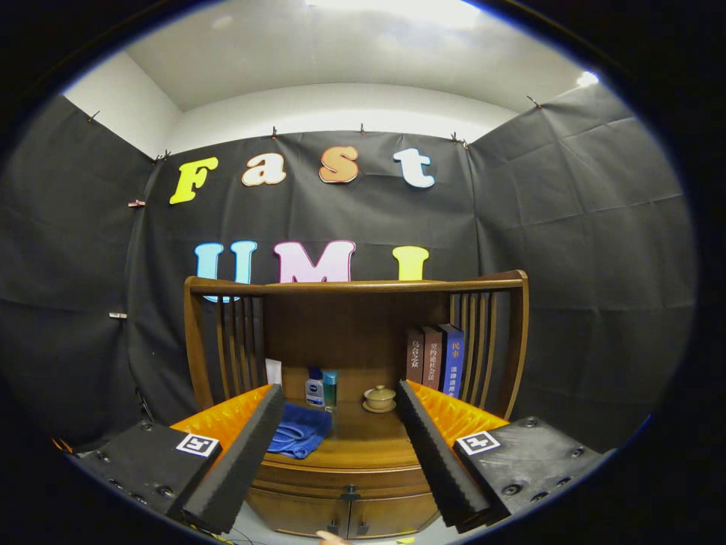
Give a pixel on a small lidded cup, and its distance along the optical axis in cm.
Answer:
(380, 398), 55.1 cm

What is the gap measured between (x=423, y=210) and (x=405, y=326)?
757 mm

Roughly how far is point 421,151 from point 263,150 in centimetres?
94.8

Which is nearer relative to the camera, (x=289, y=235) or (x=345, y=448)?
(x=345, y=448)

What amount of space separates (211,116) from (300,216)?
1480 millimetres

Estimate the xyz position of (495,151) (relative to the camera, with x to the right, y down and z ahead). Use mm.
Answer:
(792, -811, 1128)

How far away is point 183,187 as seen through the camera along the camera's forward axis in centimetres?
106.4

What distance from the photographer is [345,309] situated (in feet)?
2.24

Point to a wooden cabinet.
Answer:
[343, 470]

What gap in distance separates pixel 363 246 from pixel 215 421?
107.0cm

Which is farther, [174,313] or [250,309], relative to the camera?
[174,313]

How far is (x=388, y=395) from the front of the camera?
560mm

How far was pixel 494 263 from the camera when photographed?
1081 mm

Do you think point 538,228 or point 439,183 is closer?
point 538,228

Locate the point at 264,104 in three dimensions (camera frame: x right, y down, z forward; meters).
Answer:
(-0.732, -1.558, 1.400)

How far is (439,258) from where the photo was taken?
3.692 feet

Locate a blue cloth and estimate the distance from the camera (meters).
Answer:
(299, 435), 0.366 meters

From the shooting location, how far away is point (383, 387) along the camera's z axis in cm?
58.9

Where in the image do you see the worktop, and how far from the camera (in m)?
(366, 435), 0.437 m

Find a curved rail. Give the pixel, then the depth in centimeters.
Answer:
(355, 286), 33.7 centimeters

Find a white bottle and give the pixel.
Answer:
[314, 387]

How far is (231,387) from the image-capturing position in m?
0.43

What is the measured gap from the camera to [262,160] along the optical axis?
47.18 inches
